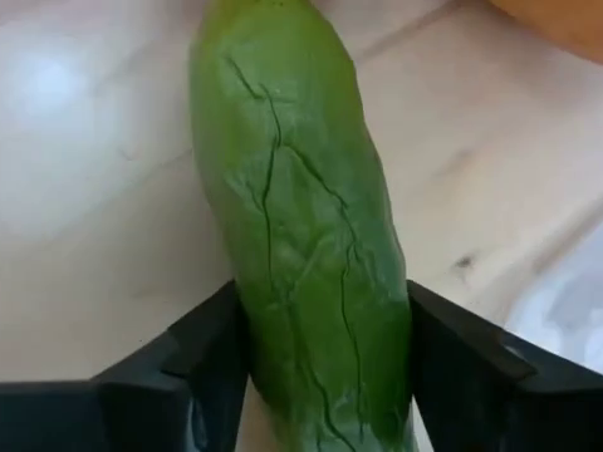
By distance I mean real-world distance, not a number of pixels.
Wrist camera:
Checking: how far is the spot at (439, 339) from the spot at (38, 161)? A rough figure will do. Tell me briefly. Best guess: 0.10 m.
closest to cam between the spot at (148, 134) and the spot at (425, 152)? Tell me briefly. The spot at (148, 134), it seems.
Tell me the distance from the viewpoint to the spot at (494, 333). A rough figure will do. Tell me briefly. Around 0.07 m.
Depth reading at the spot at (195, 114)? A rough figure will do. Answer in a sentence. The depth is 0.08 m.
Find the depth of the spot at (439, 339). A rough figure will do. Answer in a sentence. It's about 0.08 m away.
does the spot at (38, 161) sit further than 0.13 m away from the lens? No.
